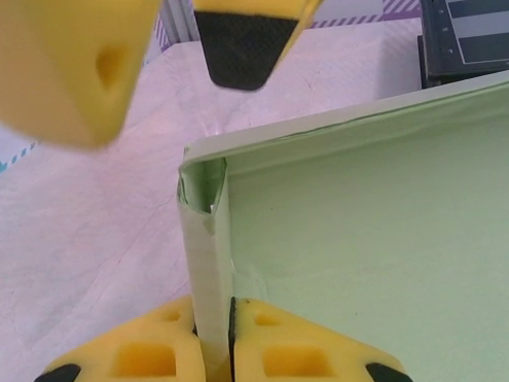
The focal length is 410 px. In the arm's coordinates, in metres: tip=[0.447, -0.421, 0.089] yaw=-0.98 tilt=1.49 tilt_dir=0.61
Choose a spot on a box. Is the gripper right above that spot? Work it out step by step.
Box: at (391, 219)
Where the gripper would land: (222, 323)
Offset right in the image ≈ 0.046 m
Offset up in the image ≈ 0.022 m
Image right, in the arm's axes = (cos(yaw), sin(yaw)) = (cos(-0.98), sin(-0.98)) = (0.557, -0.830)
Image up, in the arm's axes = (-sin(yaw), cos(yaw)) = (0.830, 0.557)
Move = offset right × image right + offset up × image up = 0.046 × (0.557, -0.830) + 0.022 × (0.830, 0.557) = (0.044, -0.026) m
Goal = tip + move = (0.447, -0.421) + (0.044, -0.026) = (0.491, -0.447) m
Distance to move = √(0.044² + (-0.026)²) = 0.051 m
Lined up (within 0.02 m)? 0.051 ≥ 0.02, so no
